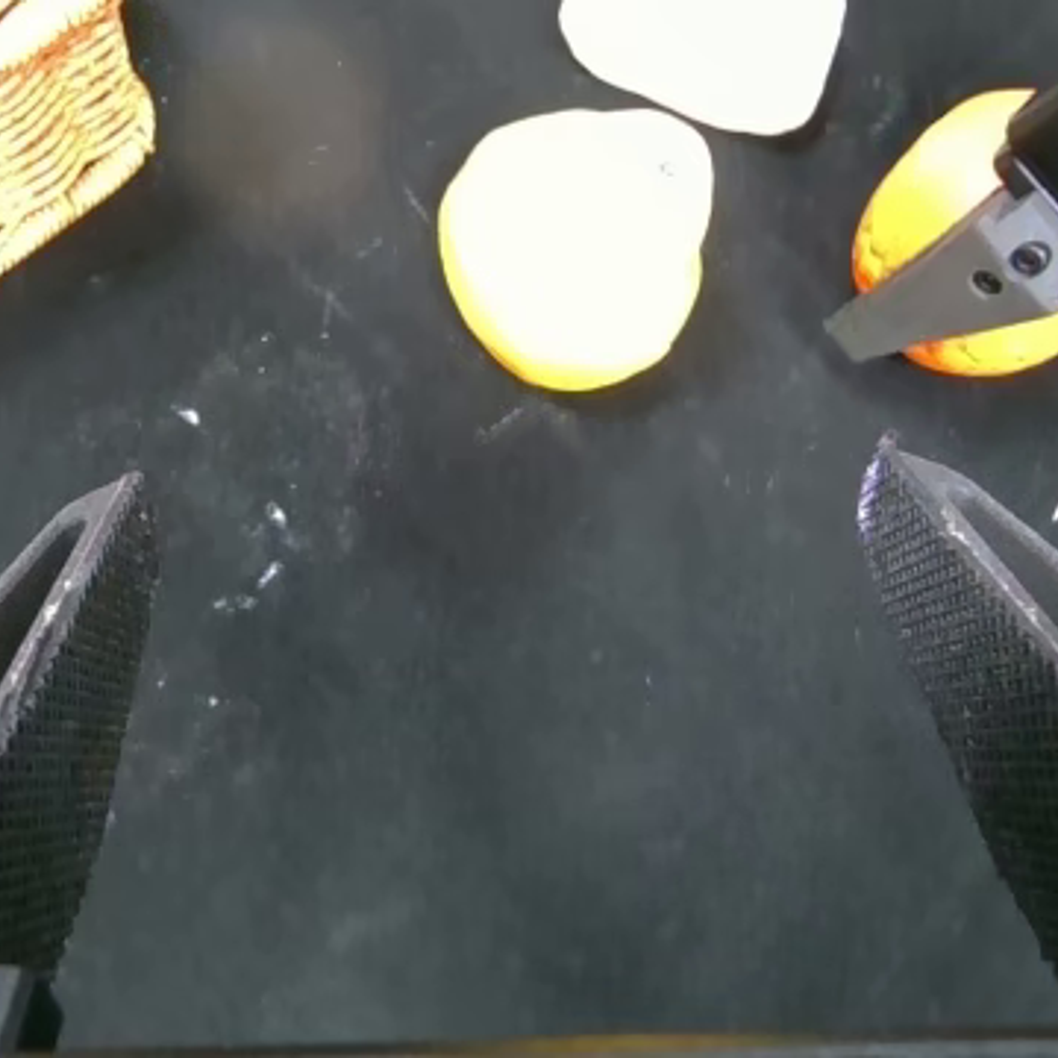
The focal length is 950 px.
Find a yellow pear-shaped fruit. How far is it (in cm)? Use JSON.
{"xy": [577, 204], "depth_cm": 24.4}
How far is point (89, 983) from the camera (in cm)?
21.5
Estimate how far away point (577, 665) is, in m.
0.25
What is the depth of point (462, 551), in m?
0.26
